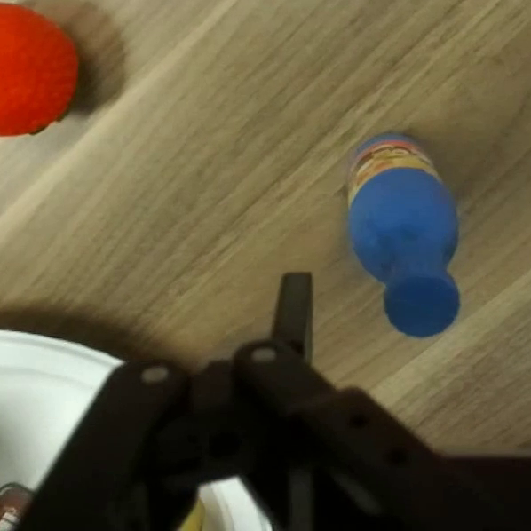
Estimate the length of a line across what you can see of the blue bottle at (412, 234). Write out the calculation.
Physical span ≈ 3.1 cm
Edges: (348, 236), (458, 234)
Span in pixels = √((458 − 348)² + (236 − 234)²) = 110 px
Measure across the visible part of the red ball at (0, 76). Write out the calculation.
Physical span ≈ 4.2 cm
Edges: (0, 3), (0, 136)
Span in pixels = 136 − 3 = 133 px
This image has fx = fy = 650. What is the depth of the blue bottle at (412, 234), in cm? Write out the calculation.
Distance = focal length × physical span ÷ span in pixels = 650 × 3.1 ÷ 110 = 18.3 cm
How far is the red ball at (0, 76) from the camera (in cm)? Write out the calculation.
Distance = focal length × physical span ÷ span in pixels = 650 × 4.2 ÷ 133 = 20.5 cm
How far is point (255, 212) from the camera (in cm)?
25.5
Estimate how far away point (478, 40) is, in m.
0.233
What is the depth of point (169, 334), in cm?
27.4
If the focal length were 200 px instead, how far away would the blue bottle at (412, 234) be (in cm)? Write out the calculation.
Distance = focal length × physical span ÷ span in pixels = 200 × 3.1 ÷ 110 = 5.6 cm
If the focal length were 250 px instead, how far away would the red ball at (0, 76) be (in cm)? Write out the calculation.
Distance = focal length × physical span ÷ span in pixels = 250 × 4.2 ÷ 133 = 7.9 cm
